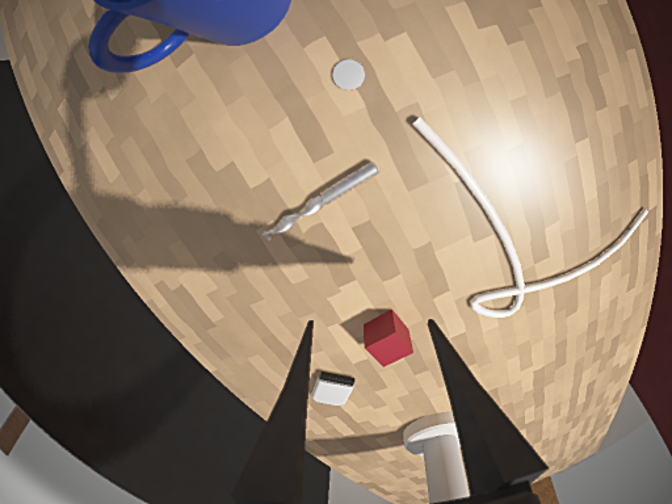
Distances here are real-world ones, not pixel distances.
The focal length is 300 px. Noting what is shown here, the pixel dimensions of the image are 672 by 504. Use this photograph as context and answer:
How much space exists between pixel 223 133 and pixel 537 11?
232 mm

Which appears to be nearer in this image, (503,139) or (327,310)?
(503,139)

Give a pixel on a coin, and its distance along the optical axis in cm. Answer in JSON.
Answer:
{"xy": [348, 74], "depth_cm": 15.8}

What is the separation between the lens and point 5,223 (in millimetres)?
295

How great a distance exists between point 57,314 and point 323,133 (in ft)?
1.765

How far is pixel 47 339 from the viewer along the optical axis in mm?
321

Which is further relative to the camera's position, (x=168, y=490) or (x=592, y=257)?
(x=168, y=490)

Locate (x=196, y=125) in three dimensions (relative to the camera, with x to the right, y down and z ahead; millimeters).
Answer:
(-94, -85, 177)

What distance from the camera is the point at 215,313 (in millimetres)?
250

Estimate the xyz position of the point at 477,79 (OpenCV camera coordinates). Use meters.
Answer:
(0.089, -0.109, 0.155)

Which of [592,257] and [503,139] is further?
[592,257]

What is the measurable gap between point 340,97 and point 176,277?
194 millimetres

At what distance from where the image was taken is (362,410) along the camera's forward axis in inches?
12.10

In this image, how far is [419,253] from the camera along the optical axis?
214 millimetres

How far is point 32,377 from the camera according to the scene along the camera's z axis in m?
0.266

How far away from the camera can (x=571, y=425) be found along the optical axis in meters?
0.354

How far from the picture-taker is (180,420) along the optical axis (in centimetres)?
50.3

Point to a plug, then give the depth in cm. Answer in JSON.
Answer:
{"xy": [332, 389], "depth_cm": 27.3}

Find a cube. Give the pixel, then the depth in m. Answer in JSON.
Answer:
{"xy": [387, 339], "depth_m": 0.216}

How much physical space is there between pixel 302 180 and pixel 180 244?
0.114 metres
